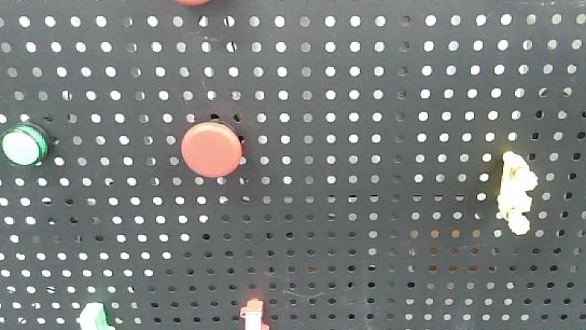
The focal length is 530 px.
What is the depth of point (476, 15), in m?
0.34
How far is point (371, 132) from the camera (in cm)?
36.6
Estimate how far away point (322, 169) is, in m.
0.38
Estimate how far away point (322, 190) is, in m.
0.39
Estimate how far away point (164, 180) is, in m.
0.38
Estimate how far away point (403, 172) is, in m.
0.38
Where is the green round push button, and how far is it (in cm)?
(23, 145), 35.2 cm
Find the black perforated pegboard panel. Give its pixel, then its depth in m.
(375, 92), 0.353 m
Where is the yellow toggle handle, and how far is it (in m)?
(520, 178), 0.344 m
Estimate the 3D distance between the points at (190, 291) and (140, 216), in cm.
7.4
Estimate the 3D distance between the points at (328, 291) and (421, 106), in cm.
16.7
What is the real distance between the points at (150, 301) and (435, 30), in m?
0.30
